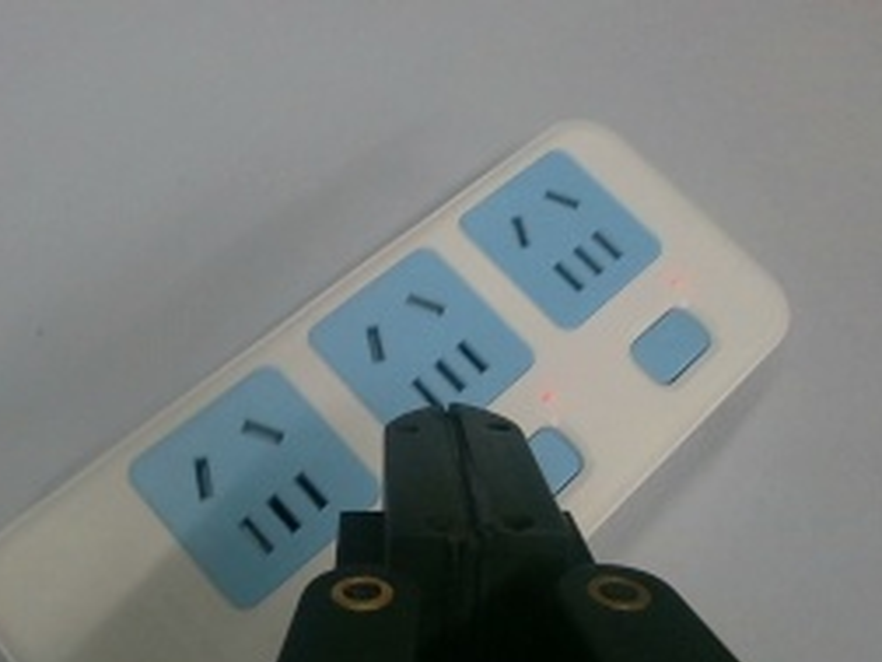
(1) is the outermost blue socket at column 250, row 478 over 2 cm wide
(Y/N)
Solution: Y
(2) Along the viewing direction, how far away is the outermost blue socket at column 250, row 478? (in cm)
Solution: approx. 13.9 cm
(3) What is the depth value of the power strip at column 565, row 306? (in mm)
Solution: approx. 159 mm
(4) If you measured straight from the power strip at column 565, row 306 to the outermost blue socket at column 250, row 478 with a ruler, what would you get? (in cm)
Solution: approx. 7.4 cm
